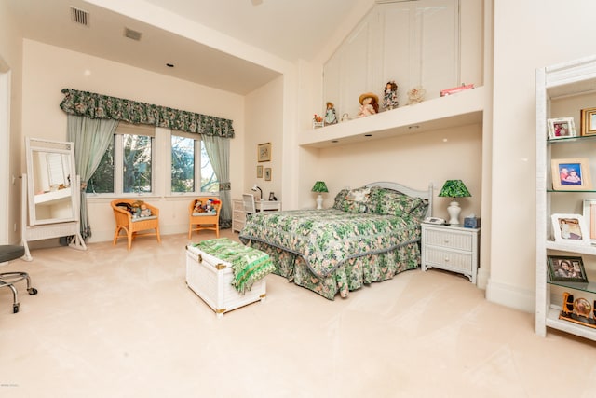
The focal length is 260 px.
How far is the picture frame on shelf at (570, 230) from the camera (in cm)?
181.5
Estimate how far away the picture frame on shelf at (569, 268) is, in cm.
187.8
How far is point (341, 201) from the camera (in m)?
4.31
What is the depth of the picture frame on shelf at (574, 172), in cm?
182.0
